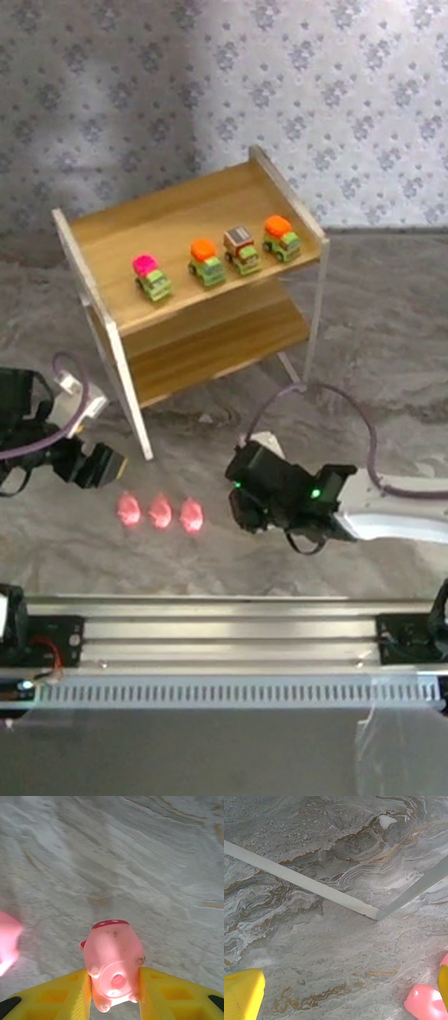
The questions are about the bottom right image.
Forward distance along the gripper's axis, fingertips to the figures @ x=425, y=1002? 3.1 centimetres
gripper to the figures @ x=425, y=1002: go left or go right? right
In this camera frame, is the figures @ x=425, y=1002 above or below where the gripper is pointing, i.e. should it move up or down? down
